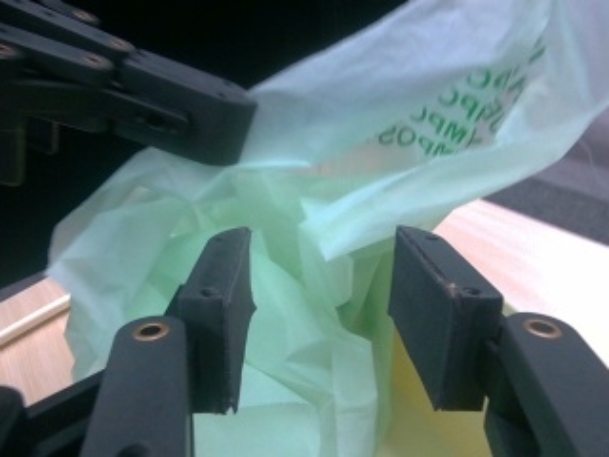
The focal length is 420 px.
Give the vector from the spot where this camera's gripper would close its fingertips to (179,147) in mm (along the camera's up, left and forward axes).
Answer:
(32, 43, 16)

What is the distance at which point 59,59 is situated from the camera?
4.24 inches

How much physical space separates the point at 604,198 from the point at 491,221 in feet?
4.236

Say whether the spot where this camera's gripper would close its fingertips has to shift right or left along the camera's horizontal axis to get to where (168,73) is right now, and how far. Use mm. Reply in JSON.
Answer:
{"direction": "left", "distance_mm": 44}

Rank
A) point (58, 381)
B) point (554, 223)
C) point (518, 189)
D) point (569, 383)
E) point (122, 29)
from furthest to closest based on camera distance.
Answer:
point (518, 189), point (554, 223), point (122, 29), point (58, 381), point (569, 383)

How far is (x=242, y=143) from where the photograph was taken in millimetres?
133

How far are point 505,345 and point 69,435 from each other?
69 millimetres

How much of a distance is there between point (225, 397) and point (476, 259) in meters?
0.359

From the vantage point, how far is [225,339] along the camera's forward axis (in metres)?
0.073

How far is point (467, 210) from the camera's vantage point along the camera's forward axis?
17.61 inches

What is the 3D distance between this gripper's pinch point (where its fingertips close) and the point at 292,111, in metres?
0.051

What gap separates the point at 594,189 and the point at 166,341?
5.745 feet

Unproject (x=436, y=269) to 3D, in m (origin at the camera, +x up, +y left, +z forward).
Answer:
(-0.008, -0.026, 0.083)

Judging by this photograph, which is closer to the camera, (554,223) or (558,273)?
(558,273)

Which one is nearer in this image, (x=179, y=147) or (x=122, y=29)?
(x=179, y=147)

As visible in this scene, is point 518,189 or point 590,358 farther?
point 518,189

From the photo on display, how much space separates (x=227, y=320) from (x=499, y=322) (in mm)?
48

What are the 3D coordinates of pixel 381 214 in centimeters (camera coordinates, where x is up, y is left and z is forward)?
(0.5, -2.5, 13.7)

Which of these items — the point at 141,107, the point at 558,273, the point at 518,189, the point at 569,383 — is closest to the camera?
the point at 569,383

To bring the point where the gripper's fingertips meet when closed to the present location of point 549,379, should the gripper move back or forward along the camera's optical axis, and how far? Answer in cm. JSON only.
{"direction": "back", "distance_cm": 5.5}

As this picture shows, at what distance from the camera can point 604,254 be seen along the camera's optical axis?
14.88 inches

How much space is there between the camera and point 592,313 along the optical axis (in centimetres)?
33.1

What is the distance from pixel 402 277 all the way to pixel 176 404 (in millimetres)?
61

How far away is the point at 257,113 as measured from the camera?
0.438 feet

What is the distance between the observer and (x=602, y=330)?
1.046 feet

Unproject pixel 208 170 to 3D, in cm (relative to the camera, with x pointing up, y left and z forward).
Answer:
(2.0, 3.3, 14.0)

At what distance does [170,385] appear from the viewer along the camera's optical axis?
0.180 feet
